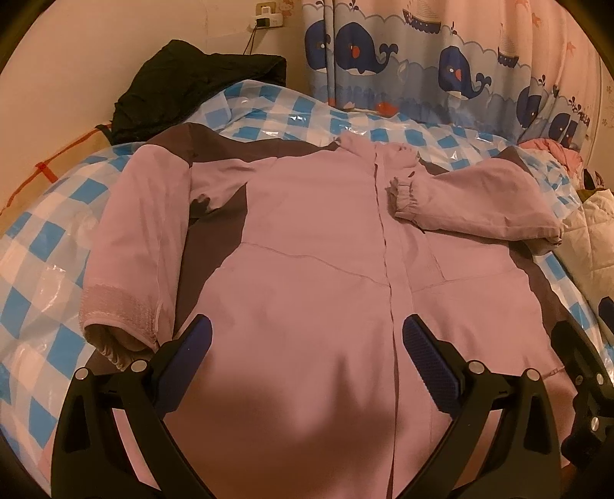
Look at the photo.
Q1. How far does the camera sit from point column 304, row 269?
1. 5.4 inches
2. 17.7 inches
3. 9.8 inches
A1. 3.

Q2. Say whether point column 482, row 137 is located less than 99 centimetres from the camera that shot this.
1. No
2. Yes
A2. 2.

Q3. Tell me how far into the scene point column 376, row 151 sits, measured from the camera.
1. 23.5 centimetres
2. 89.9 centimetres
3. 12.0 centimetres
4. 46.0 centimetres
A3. 4.

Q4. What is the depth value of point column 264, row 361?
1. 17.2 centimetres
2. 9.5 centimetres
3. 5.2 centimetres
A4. 1.

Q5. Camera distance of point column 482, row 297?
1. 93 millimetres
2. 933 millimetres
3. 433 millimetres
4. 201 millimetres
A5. 4.

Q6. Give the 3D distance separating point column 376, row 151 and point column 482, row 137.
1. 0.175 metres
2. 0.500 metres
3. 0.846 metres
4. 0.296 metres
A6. 2.

